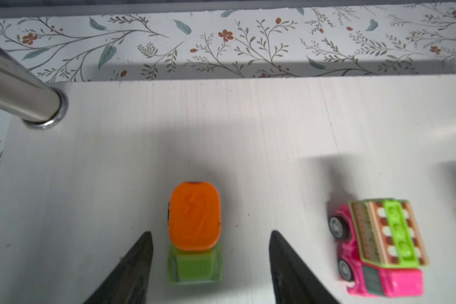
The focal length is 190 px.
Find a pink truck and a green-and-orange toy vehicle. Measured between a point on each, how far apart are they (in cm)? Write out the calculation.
Pink truck: at (382, 254), depth ≈ 9.4 cm
Green-and-orange toy vehicle: at (193, 207), depth ≈ 9.1 cm
Gap across the image ≈ 9.5 cm
Depth gap = 9.4 - 9.1 = 0.3 cm
Distance = √(gap across the image² + depth gap²) = √(9.5² + 0.3²) = 9.5 cm
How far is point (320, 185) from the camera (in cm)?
13.4
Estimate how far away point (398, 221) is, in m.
0.098
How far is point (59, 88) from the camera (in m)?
0.142
